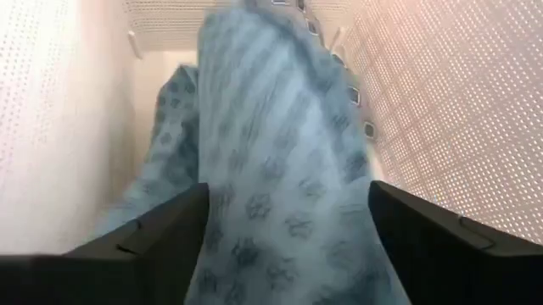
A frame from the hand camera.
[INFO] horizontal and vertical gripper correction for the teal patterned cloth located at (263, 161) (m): left: 0.013 and up: 0.015
